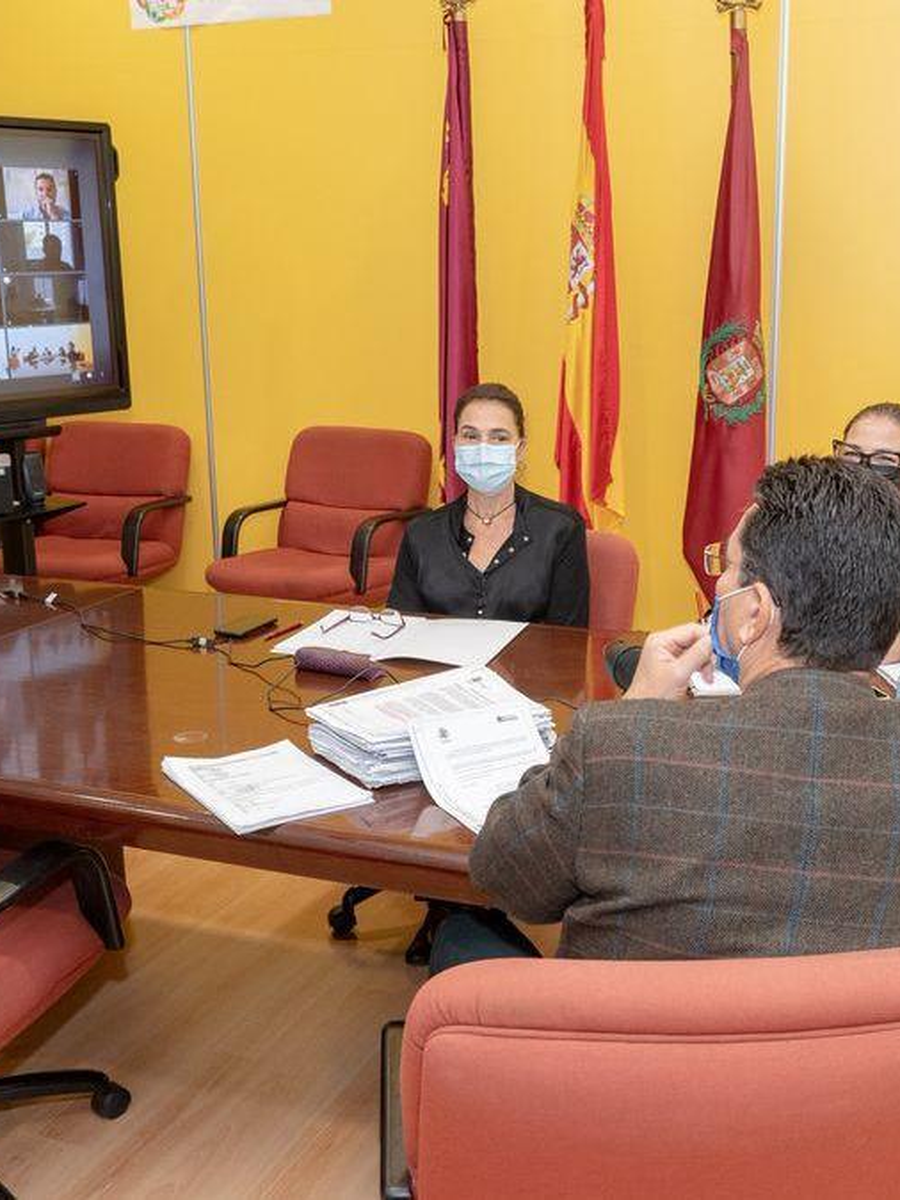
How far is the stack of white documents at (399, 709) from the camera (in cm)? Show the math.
Edges: (321, 758), (535, 701)
Real size across the view ≈ 33.8 cm
Size in pixels = √((535 − 321)² + (758 − 701)²) = 221 px
Focal length ≈ 1380 px
Distance from the camera = focal length × real size ÷ size in pixels = 1380 × 33.8 ÷ 221 = 211.1 cm
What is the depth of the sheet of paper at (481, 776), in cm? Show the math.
Edges: (409, 738), (555, 738)
Real size across the view ≈ 20.9 cm
Size in pixels = 555 − 409 = 146 px
Distance from the camera = focal length × real size ÷ size in pixels = 1380 × 20.9 ÷ 146 = 197.5 cm
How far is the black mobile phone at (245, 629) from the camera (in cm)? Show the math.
Edges: (213, 638), (279, 620)
Real size across the view ≈ 13.6 cm
Size in pixels = √((279 − 213)² + (638 − 620)²) = 68 px
Distance from the camera = focal length × real size ÷ size in pixels = 1380 × 13.6 ÷ 68 = 276.0 cm
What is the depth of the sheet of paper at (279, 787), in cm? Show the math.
Edges: (161, 761), (372, 799)
Real size across the view ≈ 30.0 cm
Size in pixels = √((372 − 161)² + (799 − 761)²) = 214 px
Distance from the camera = focal length × real size ÷ size in pixels = 1380 × 30.0 ÷ 214 = 193.5 cm
